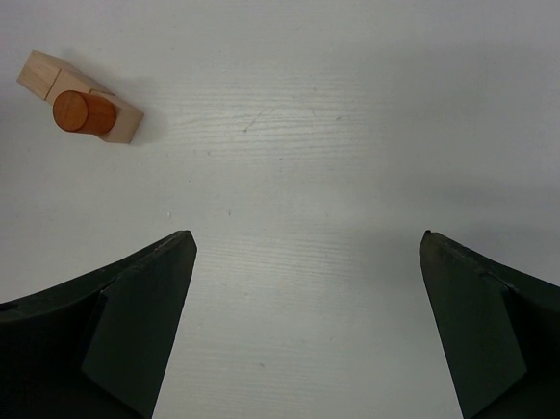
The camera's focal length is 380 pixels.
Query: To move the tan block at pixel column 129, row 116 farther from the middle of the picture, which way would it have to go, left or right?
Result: left
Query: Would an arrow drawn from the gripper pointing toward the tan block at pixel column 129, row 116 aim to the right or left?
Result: left
